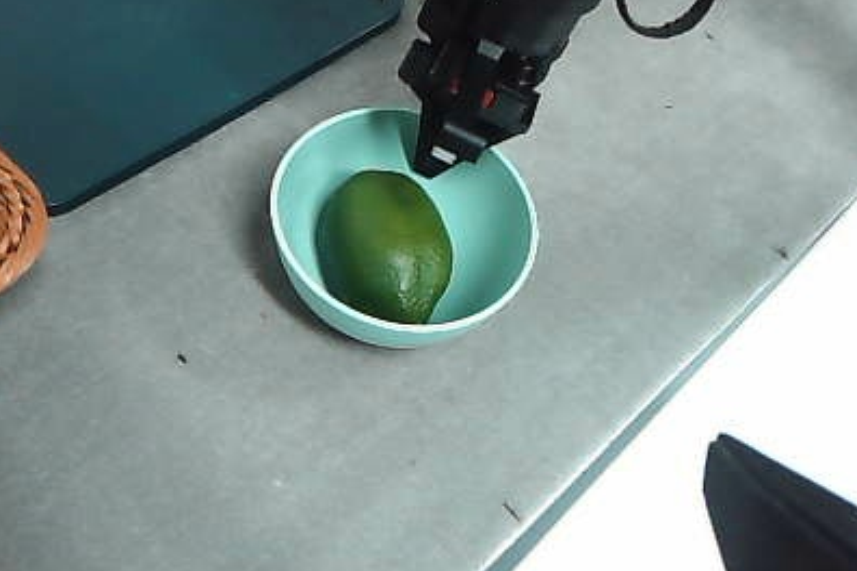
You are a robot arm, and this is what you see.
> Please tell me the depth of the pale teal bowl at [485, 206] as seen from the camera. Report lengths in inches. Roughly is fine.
~19 in
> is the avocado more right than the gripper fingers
yep
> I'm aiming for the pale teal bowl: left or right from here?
right
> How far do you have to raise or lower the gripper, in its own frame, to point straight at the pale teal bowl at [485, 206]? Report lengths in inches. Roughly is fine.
3 in down
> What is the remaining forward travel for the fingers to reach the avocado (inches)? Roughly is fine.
~12 in
